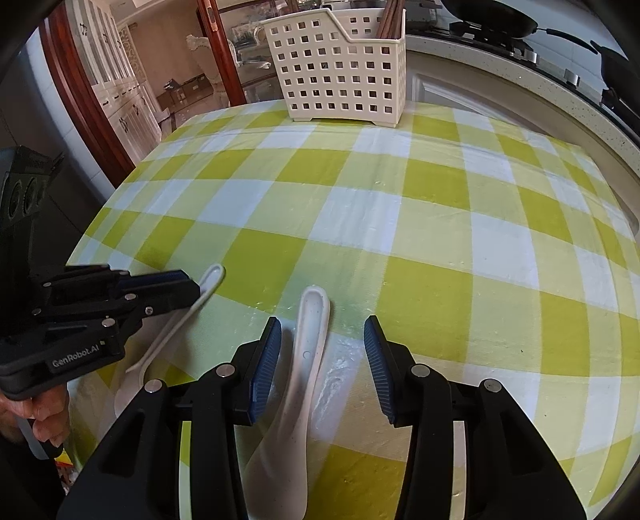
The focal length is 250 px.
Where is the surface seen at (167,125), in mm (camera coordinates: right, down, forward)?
(-2473, -2220, 2898)

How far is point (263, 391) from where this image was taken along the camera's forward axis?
0.270ft

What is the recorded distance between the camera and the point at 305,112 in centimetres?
26.7

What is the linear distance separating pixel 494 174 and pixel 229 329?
26.3cm

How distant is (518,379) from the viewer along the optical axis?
0.10m

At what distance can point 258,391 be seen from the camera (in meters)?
0.08

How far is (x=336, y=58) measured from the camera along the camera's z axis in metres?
0.19

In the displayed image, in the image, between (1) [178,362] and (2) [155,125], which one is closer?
(1) [178,362]

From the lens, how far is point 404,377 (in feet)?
0.25

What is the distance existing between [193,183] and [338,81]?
19.9cm

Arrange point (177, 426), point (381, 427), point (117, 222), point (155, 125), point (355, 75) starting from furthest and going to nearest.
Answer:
point (155, 125) > point (117, 222) > point (355, 75) > point (381, 427) > point (177, 426)

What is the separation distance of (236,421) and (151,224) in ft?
0.79

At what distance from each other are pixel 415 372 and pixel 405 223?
0.12m

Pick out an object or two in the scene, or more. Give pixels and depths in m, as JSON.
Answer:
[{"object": "cream perforated utensil basket", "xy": [340, 68], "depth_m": 0.200}, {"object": "checked tablecloth", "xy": [439, 224], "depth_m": 0.161}, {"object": "wider white ceramic spoon", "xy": [307, 359], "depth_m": 0.121}]

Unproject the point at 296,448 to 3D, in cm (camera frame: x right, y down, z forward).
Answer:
(-1.2, 8.8, 9.4)

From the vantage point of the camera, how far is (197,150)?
0.976ft

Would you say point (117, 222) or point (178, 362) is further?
point (117, 222)

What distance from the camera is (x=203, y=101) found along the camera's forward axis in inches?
126.48
